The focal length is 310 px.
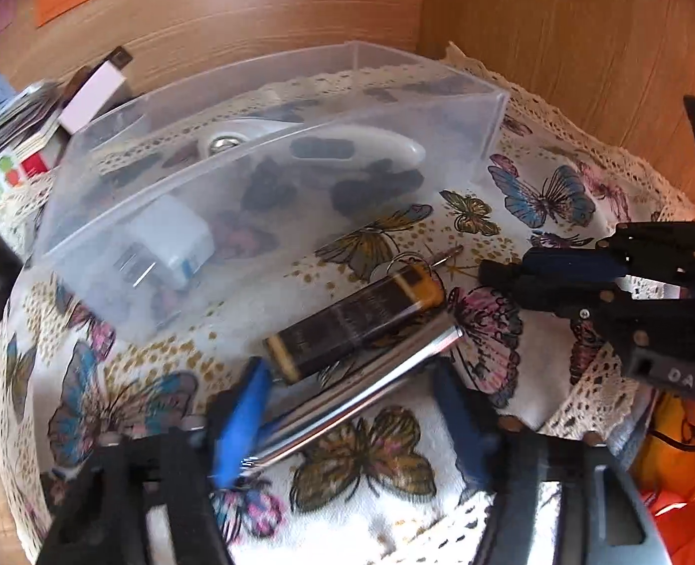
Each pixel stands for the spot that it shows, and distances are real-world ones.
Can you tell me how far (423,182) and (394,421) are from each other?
13.6cm

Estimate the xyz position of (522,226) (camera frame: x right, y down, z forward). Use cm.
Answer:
(11.7, -3.8, 17.9)

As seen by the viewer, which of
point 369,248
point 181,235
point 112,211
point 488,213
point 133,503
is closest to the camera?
point 133,503

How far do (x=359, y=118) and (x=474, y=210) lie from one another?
11.3 centimetres

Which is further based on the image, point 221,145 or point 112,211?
point 221,145

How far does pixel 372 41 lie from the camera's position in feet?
1.158

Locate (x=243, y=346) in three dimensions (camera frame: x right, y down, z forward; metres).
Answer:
(-0.046, 0.028, 0.126)

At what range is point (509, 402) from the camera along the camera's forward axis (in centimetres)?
11.1

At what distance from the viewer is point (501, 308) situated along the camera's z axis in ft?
0.457

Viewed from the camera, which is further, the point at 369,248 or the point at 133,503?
the point at 369,248

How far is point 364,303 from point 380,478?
0.071m

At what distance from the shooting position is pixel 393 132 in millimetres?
126

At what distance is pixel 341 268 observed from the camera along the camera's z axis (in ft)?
0.496

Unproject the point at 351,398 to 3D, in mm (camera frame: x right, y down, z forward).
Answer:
(1, 42, 106)

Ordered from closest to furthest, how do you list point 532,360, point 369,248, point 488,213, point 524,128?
1. point 532,360
2. point 369,248
3. point 488,213
4. point 524,128

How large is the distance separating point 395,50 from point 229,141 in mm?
155

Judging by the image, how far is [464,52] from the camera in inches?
12.74

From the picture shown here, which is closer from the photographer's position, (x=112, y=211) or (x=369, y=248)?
(x=112, y=211)

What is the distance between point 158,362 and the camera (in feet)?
0.386

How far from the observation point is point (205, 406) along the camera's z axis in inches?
4.30

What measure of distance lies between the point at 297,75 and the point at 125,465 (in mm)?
290

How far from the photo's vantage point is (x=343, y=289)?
0.475ft

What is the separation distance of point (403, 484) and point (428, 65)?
0.255 metres
